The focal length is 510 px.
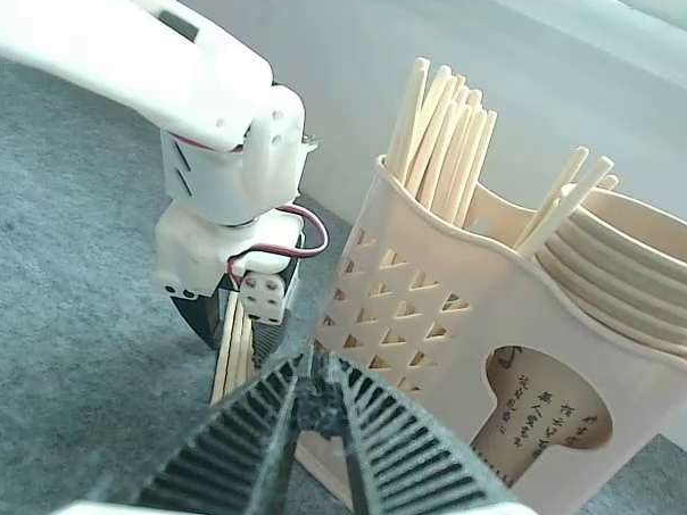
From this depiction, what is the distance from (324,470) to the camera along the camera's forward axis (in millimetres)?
263

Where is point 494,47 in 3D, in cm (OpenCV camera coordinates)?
(12.8, -17.8, 43.5)

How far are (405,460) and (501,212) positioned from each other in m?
0.185

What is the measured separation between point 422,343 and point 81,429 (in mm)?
161

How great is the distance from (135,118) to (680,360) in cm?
55.3

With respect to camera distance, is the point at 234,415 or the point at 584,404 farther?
the point at 584,404

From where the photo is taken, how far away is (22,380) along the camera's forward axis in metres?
0.248

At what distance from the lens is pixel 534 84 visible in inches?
16.71

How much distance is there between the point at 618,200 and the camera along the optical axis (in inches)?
8.46

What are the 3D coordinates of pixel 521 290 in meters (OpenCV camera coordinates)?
(0.064, 0.012, 0.182)

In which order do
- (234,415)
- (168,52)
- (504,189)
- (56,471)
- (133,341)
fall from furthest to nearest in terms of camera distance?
1. (504,189)
2. (133,341)
3. (56,471)
4. (168,52)
5. (234,415)

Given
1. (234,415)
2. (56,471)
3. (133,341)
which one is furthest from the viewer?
(133,341)

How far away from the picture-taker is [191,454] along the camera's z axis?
0.087m

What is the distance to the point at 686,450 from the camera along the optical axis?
42.0cm

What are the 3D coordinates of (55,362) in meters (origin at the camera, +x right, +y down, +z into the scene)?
(-0.146, 0.053, 0.264)

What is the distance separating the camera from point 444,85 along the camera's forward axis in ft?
0.705

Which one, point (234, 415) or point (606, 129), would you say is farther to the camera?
point (606, 129)

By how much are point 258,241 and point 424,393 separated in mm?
101

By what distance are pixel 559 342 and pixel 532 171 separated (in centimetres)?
29.4

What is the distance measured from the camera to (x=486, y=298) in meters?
0.191

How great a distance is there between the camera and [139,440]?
0.245m

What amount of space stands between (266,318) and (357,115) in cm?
31.3

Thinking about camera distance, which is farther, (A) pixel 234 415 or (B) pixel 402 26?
(B) pixel 402 26
